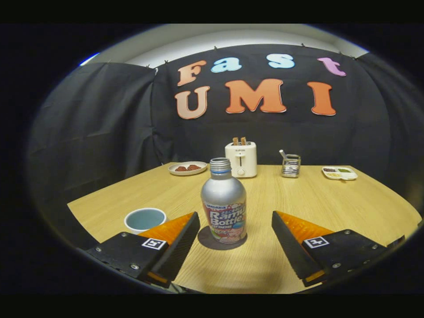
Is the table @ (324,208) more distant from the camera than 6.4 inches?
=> yep
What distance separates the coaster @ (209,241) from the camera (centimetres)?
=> 24.7
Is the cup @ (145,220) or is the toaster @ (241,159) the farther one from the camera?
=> toaster
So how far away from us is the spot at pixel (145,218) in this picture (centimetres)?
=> 22.9
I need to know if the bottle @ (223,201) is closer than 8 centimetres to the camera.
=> nope
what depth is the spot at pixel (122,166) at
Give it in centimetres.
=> 105.2
